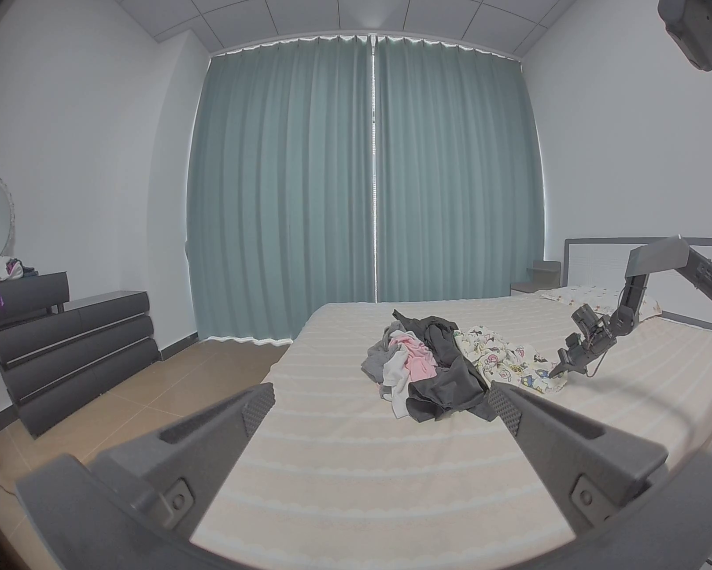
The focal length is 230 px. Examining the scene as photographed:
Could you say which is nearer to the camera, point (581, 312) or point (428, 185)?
point (581, 312)

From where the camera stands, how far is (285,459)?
1.127ft

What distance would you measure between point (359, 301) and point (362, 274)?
217mm

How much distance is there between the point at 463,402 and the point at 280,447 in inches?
15.29

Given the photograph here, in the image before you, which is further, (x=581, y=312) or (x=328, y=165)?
(x=328, y=165)

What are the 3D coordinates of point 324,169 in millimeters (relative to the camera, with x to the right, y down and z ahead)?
(-269, -921, 1700)

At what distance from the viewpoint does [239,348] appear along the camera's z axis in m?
1.881

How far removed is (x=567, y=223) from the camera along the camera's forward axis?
4.557 feet

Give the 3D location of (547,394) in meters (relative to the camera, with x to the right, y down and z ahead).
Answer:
(0.459, 0.278, 0.411)

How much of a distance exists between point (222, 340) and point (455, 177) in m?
2.592

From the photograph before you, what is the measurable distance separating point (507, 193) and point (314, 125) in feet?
5.894

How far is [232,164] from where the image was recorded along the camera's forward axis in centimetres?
170.9

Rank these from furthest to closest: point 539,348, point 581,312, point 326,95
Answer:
point 326,95 → point 539,348 → point 581,312

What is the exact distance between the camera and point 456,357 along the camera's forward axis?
509 millimetres

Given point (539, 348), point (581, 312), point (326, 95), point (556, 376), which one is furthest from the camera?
point (326, 95)

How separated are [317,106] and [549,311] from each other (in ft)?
7.524

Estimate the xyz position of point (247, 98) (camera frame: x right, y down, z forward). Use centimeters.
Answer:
(-103.8, -167.9, 161.0)

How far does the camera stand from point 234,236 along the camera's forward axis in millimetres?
1806

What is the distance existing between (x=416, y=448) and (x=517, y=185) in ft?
7.342

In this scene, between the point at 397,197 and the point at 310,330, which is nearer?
the point at 310,330

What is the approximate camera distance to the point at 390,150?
1659 mm

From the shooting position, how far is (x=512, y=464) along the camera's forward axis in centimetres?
26.8

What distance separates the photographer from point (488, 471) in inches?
10.63
